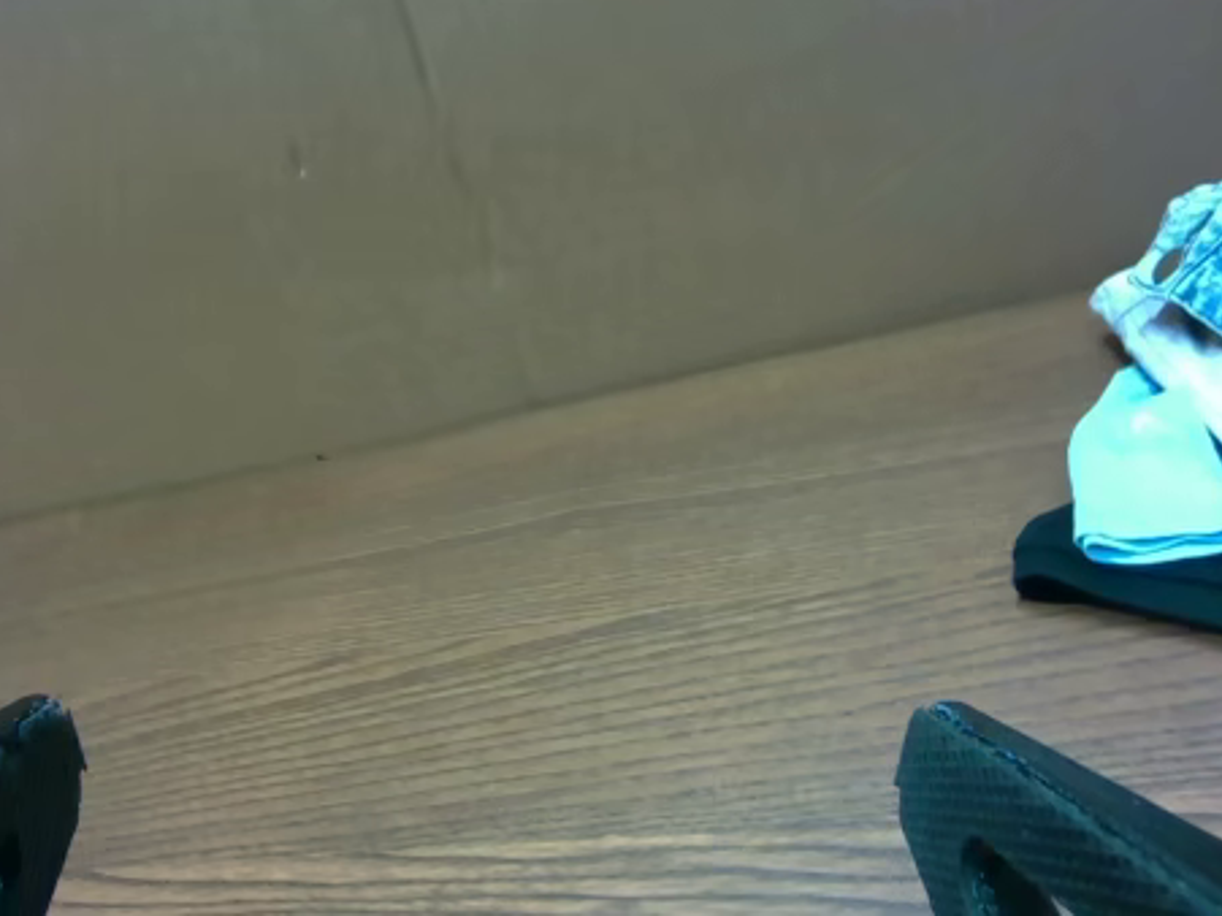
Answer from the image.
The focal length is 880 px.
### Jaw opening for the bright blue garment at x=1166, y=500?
6.7 centimeters

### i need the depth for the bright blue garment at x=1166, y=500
It's 31.9 centimeters away.

